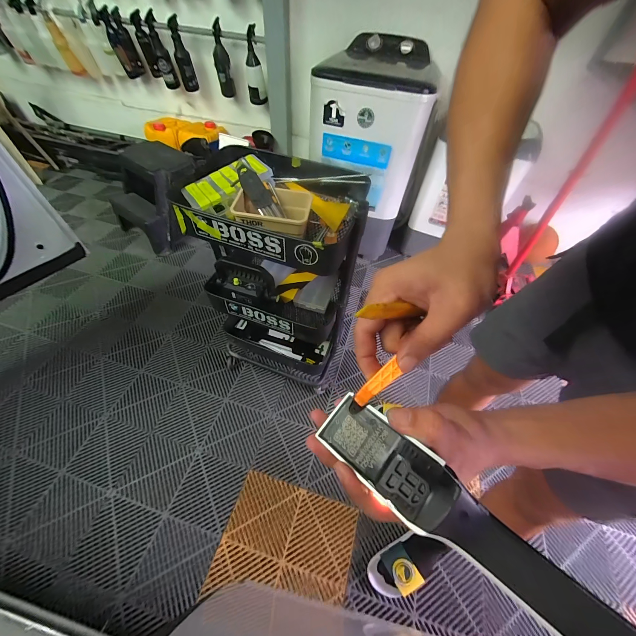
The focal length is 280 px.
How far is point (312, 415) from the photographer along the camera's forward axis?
0.240 meters

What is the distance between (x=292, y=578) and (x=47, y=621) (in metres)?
0.560

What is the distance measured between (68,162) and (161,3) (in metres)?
1.310

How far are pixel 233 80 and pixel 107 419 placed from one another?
1805 mm

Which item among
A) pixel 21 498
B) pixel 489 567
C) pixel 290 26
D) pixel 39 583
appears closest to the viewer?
pixel 489 567

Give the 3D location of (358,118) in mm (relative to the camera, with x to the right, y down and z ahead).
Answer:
(157, -781, 1080)

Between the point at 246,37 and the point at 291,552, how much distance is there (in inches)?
83.55

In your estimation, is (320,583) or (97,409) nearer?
(320,583)

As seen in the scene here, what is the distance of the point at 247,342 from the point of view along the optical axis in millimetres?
1068

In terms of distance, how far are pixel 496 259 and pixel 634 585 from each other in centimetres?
141.0

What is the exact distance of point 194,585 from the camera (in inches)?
30.42

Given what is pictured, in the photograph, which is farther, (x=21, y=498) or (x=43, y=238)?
(x=43, y=238)

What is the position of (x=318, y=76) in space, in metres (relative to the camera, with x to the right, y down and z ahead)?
(0.004, -0.923, 1.052)

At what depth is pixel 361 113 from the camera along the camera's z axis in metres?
1.065

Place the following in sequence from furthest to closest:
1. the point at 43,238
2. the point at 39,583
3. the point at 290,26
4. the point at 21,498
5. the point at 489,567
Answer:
the point at 290,26, the point at 43,238, the point at 21,498, the point at 39,583, the point at 489,567

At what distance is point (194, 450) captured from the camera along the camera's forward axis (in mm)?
983

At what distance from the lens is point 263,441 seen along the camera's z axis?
40.53 inches

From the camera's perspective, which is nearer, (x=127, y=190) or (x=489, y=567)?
(x=489, y=567)

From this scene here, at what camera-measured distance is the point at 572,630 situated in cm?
14.5

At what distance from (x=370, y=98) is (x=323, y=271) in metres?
0.864

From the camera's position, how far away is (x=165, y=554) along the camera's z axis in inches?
31.90

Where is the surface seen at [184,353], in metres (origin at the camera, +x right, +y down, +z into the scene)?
(-0.592, 0.156, 1.219)

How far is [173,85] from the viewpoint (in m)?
1.620
